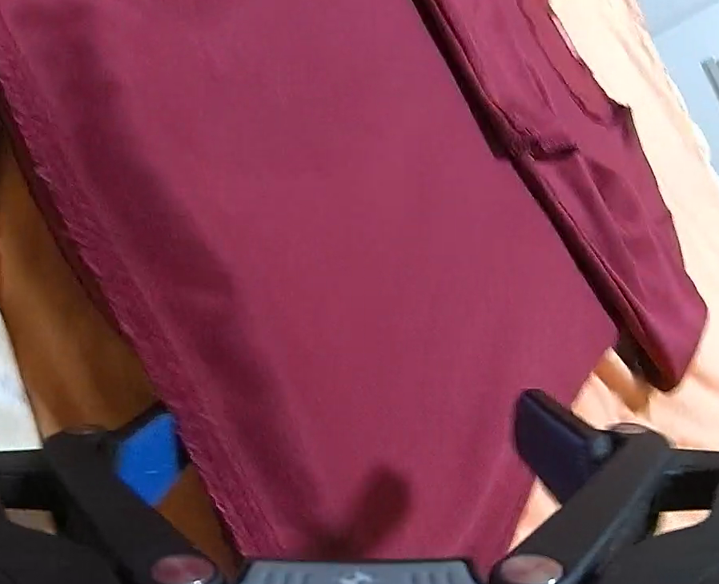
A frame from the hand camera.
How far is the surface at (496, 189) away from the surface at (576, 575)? 27.5 cm.
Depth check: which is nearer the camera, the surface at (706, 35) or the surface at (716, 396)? The surface at (716, 396).
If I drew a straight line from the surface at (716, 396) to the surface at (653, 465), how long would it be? 45.6 cm.
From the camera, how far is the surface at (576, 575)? 5.9 cm.
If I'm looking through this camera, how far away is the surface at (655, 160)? 57.6 cm.
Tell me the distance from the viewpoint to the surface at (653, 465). 8.2 cm.
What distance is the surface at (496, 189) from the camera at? 31.5 cm.
